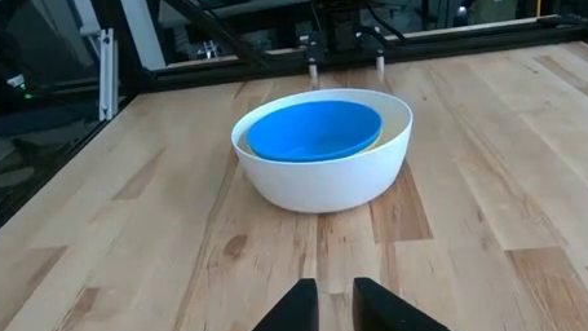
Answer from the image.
What's the distance between the gripper's fingertips and the blue bowl near <315, 131>? No need to be exact.
About 33 cm.
Am I, at my fingertips, closer than 50 cm to the white bowl near <319, 186>? Return a boolean.
True
